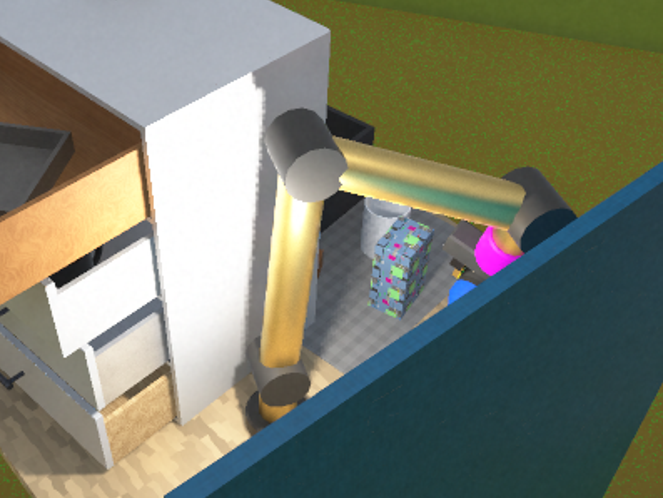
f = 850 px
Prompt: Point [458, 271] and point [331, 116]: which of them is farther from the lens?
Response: Point [331, 116], by depth.

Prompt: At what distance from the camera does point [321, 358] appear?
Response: About 146 centimeters.

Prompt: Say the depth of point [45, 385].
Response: Roughly 126 centimeters.

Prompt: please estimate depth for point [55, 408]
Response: It's 129 centimeters away.

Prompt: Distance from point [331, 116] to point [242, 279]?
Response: Close to 57 centimeters.

